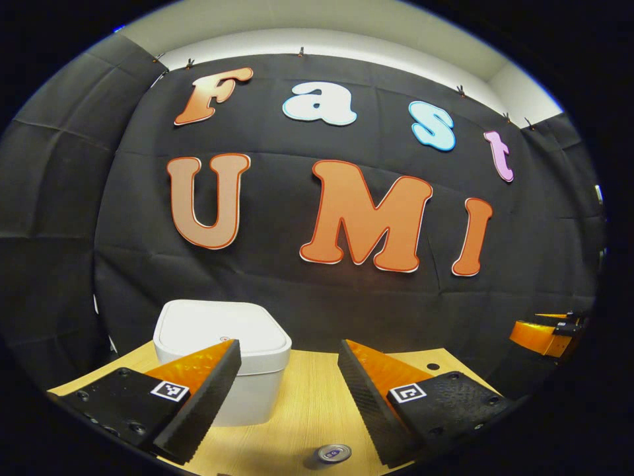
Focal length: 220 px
Q: How far into the scene is the point at (x=191, y=350), counting from the camera in cm?
A: 21.5
Q: Between the point at (x=191, y=350) and the point at (x=177, y=350), how far is it in cm?
A: 2.0
Q: Does the point at (x=271, y=206) lie beyond 80 centimetres of the camera? Return a boolean.
A: False
Q: Of the two, the point at (x=341, y=194) and the point at (x=177, y=350), which one is farther back?
A: point at (x=341, y=194)
Q: How far does the camera sit from the point at (x=269, y=392) in cm?
A: 27.8
